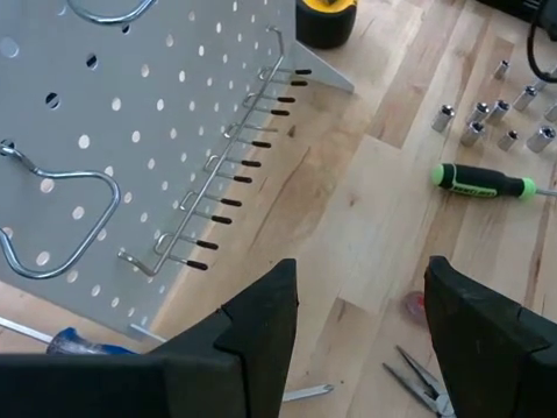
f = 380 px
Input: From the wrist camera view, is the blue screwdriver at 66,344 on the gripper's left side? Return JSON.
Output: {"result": true}
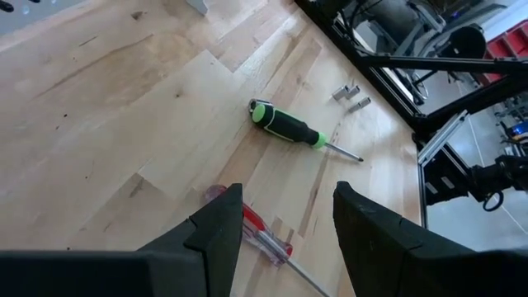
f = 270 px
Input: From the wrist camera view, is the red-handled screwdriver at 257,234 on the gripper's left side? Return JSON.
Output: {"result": true}
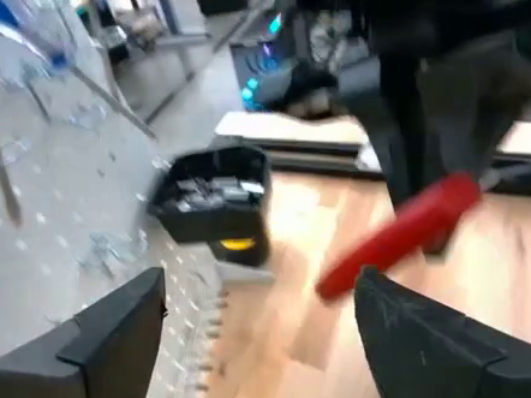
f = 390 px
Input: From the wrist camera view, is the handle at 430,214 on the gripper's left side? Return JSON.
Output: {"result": false}
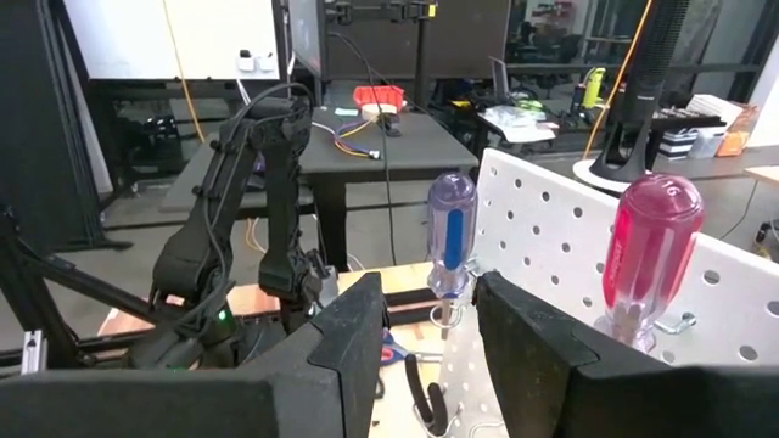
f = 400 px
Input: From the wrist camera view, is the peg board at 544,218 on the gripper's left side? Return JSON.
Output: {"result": false}
